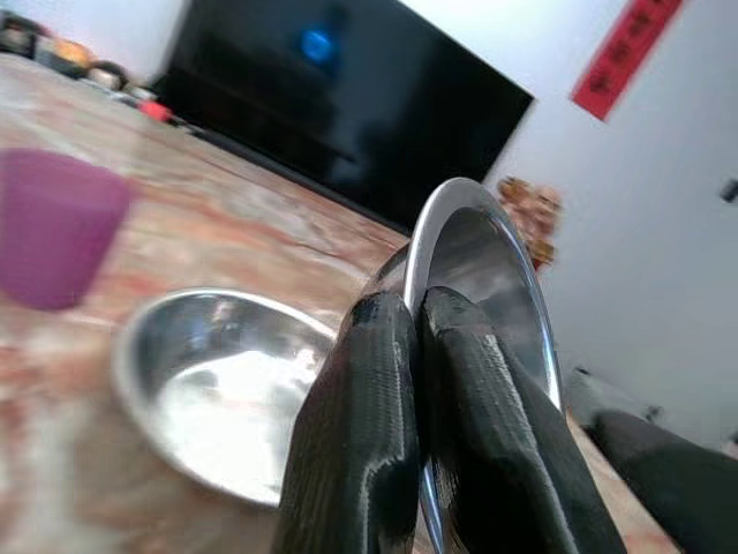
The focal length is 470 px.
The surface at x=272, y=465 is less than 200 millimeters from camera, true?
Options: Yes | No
No
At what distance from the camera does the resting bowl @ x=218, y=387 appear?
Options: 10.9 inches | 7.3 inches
10.9 inches
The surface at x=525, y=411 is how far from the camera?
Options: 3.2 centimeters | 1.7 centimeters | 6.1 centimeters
6.1 centimeters
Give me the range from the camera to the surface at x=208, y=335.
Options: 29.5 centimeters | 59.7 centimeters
29.5 centimeters
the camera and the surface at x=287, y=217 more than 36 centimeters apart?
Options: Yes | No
Yes
